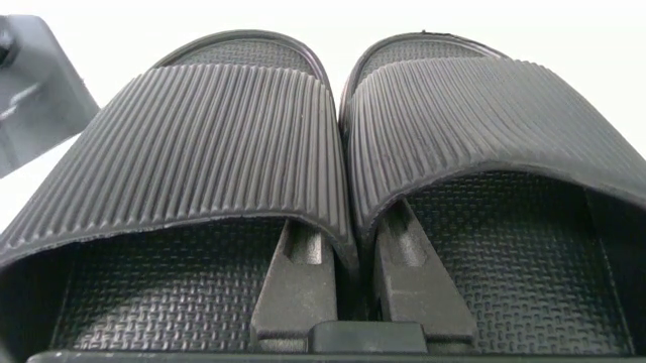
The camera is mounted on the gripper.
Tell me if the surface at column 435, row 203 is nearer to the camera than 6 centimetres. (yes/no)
no
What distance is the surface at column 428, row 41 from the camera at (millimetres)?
~153 millimetres
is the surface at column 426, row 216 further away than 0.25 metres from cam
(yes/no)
no
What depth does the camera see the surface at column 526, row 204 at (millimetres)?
~107 millimetres
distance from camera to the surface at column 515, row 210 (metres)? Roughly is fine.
~0.11 metres
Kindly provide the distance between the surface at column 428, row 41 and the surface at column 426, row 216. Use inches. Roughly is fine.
~4 inches
